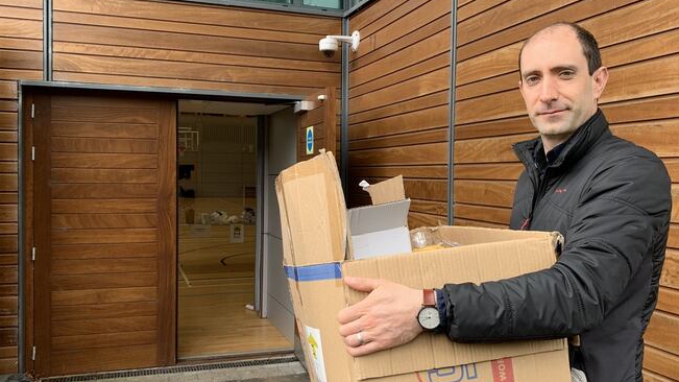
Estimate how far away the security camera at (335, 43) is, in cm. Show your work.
Opposite edges: (318, 47), (360, 40)
True size ≈ 32.7 cm
Size in the image = √((360 − 318)² + (47 − 40)²) = 43 px
Focal length ≈ 550 px
Depth = focal length × true size / size in the image = 550 × 32.7 / 43 = 418.3 cm
